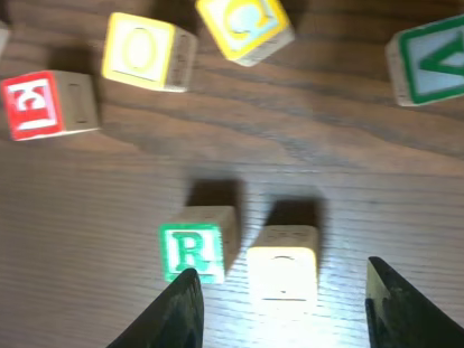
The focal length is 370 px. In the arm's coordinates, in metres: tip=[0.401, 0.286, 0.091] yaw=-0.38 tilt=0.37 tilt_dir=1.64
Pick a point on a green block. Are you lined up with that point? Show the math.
Green block: pixel (435, 55)
Going straight down, the gripper lands at: (305, 211)
Error right in the picture: about 0.052 m
Error up in the picture: about 0.072 m
Picture right, in the arm's axes = (cos(yaw), sin(yaw)) = (cos(-0.38), sin(-0.38)) = (0.929, -0.371)
Picture up, in the arm's axes = (-sin(yaw), cos(yaw)) = (0.371, 0.929)
Move = error right * picture right + error up * picture up = 0.052 * (0.929, -0.371) + 0.072 * (0.371, 0.929) = (0.075, 0.048) m
Goal = tip + move = (0.401, 0.286) + (0.075, 0.048) = (0.476, 0.334) m
Length of the move = sqrt(0.075^2 + 0.048^2) = 0.089 m
Lined up (within 0.02 m)? 0.089 >= 0.02, so no
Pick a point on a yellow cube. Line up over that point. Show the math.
Yellow cube: pixel (240, 8)
Going straight down, the gripper lands at: (305, 211)
Error right in the picture: about -0.026 m
Error up in the picture: about 0.093 m
Picture right, in the arm's axes = (cos(yaw), sin(yaw)) = (cos(-0.38), sin(-0.38)) = (0.929, -0.371)
Picture up, in the arm's axes = (-sin(yaw), cos(yaw)) = (0.371, 0.929)
Move = error right * picture right + error up * picture up = -0.026 * (0.929, -0.371) + 0.093 * (0.371, 0.929) = (0.010, 0.096) m
Goal = tip + move = (0.401, 0.286) + (0.010, 0.096) = (0.411, 0.382) m
Length of the move = sqrt(0.010^2 + 0.096^2) = 0.097 m
Lined up to begin with (within 0.02 m)? 0.097 >= 0.02, so no
